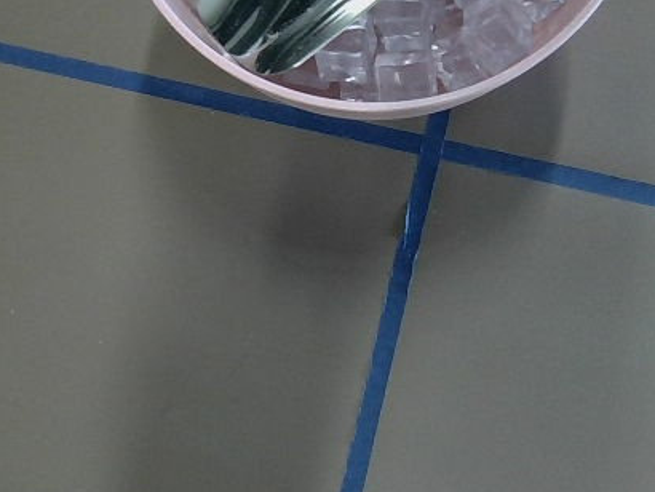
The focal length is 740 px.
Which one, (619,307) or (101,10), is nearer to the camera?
(619,307)

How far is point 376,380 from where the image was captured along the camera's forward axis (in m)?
0.35

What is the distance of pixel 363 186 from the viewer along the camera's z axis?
0.36 meters

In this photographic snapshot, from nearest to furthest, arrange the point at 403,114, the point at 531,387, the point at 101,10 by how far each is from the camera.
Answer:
the point at 403,114, the point at 531,387, the point at 101,10

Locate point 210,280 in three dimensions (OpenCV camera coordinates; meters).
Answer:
(-0.057, 0.017, 0.359)

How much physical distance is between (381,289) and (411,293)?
0.048 feet

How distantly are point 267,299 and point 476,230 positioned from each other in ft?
0.35

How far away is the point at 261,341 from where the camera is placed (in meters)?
0.35

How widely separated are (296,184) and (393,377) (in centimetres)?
10.4

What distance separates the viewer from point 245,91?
36.8 centimetres

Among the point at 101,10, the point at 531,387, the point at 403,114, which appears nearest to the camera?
the point at 403,114

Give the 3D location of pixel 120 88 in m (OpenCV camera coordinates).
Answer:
(-0.104, -0.079, 0.371)

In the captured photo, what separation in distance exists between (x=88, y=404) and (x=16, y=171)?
0.398 feet

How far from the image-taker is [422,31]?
1.039 feet

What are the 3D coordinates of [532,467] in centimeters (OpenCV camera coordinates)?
(9.4, 10.2, 34.2)

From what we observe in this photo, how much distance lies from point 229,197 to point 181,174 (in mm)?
27

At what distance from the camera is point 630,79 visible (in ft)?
1.17

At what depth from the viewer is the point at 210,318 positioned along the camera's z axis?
14.05 inches

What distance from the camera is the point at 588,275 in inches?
13.75

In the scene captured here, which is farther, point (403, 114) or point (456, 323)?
point (456, 323)

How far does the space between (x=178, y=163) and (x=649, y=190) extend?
8.99 inches

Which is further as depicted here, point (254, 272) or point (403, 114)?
point (254, 272)

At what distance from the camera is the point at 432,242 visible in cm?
35.5
